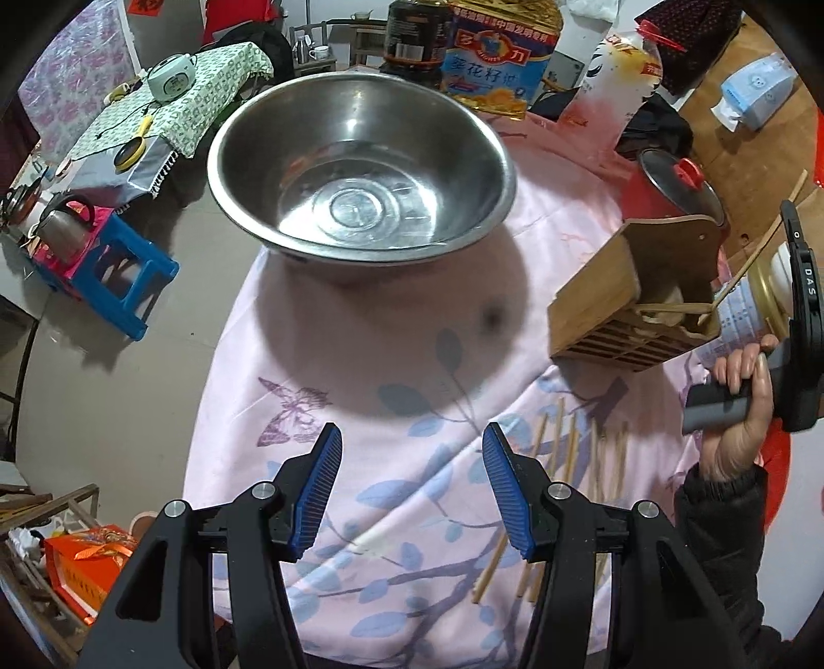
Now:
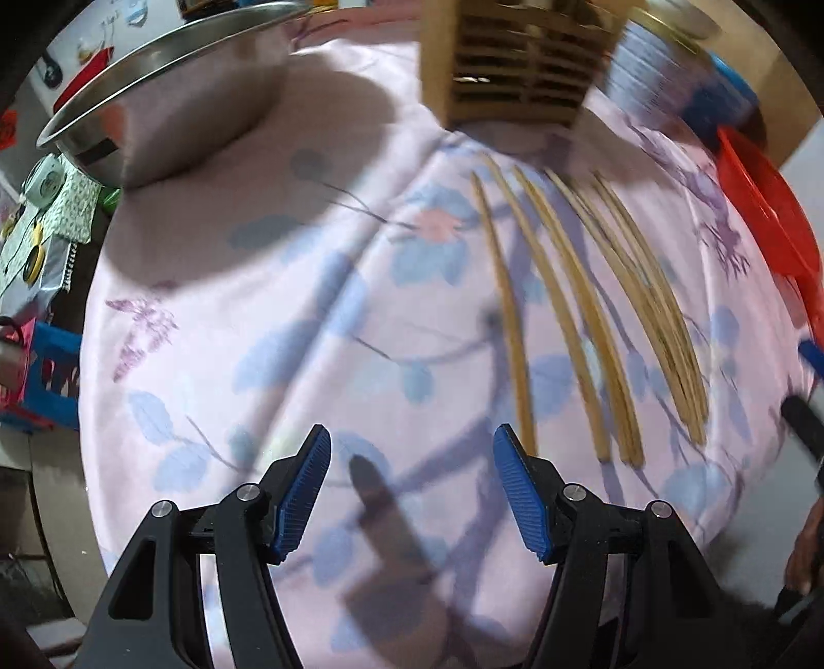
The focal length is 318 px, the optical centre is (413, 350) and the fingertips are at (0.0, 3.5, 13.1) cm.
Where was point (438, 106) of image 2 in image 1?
[555, 341]
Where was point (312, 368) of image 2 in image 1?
[406, 507]
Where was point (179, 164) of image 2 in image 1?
[344, 282]
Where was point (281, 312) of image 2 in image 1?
[400, 470]
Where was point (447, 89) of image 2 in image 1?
[566, 341]
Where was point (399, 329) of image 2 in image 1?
[458, 504]
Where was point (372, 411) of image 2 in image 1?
[425, 537]
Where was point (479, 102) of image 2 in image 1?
[581, 353]
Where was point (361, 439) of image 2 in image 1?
[415, 548]
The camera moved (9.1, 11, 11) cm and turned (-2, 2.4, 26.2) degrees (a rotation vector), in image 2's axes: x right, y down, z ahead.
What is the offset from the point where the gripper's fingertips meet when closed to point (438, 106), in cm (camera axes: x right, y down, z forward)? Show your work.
Match in image 1: (555, 341)
Lens distortion: too large to triangulate
Depth ≈ 19.4 cm
Right of the camera ≈ 1.9 cm
Down from the camera ≈ -19.2 cm
Offset = (right, down, depth) - fingertips = (1.9, -19.2, 19.4) - (0.0, 3.5, 13.1) = (1.9, -22.7, 6.3) cm
Between the fingers? no
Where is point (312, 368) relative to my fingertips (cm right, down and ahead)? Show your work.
Match in image 1: (406, 507)
Lens distortion: too large to triangulate
Depth ≈ 14.6 cm
Right of the camera ≈ -4.8 cm
Down from the camera ≈ 0.9 cm
Offset = (right, down, depth) - fingertips = (-4.8, 0.9, 14.6) - (0.0, 3.5, 13.1) = (-4.8, -2.6, 1.5) cm
Between the fingers? no
